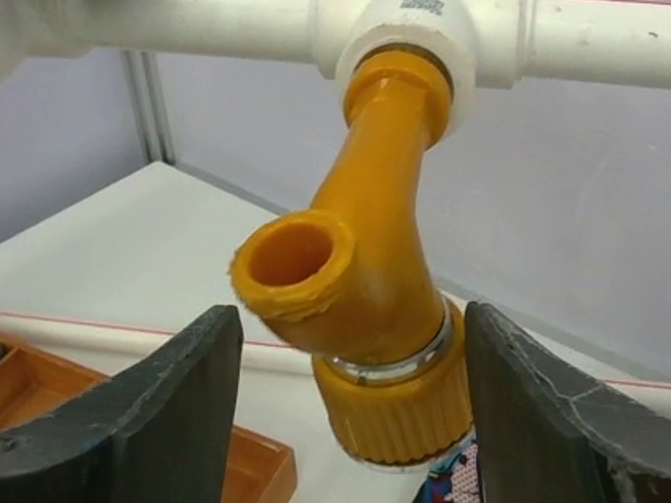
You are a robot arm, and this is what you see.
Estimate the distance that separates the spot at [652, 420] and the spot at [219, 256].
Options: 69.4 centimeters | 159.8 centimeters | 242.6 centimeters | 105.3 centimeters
69.4 centimeters

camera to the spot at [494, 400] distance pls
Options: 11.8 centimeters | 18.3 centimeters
11.8 centimeters

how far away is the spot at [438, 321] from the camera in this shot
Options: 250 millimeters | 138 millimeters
138 millimeters

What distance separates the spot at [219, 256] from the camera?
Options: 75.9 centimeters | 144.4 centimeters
75.9 centimeters

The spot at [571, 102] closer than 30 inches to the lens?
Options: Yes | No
Yes

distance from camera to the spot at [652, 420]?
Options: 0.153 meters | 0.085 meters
0.085 meters

